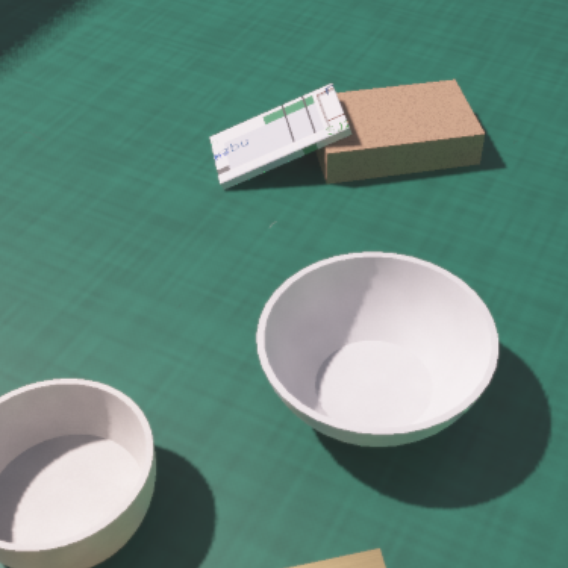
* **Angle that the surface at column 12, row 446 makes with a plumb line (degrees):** 18
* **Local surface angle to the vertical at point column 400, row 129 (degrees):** 90
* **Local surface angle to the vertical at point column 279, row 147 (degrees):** 70
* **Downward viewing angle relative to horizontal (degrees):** 45
